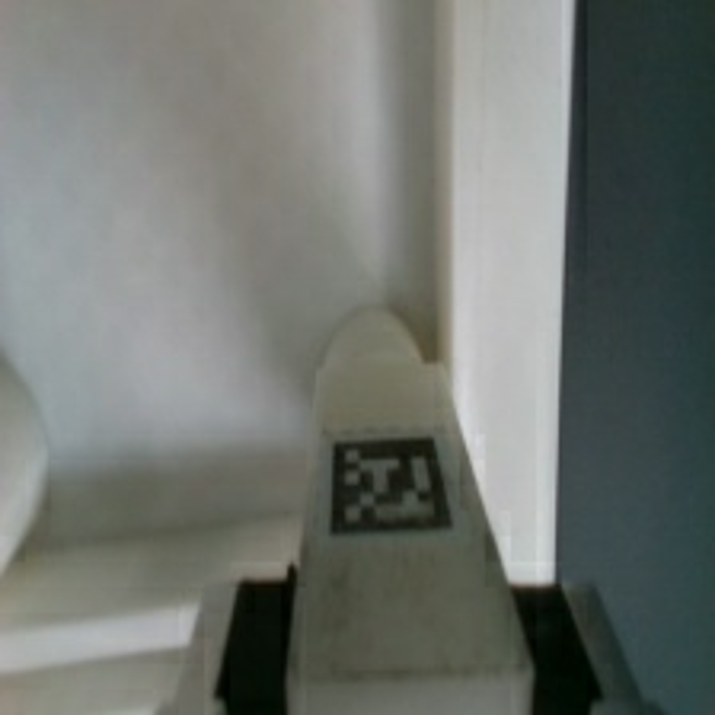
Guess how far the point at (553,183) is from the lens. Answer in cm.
Looks like 11.7 centimetres.
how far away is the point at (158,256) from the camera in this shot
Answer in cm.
Maybe 14.1 centimetres.
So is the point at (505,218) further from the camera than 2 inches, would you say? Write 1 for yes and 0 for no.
1
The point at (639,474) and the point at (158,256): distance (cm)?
The distance is about 15.2 centimetres.
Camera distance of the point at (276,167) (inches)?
5.5 inches.
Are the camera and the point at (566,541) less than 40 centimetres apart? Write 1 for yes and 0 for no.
1
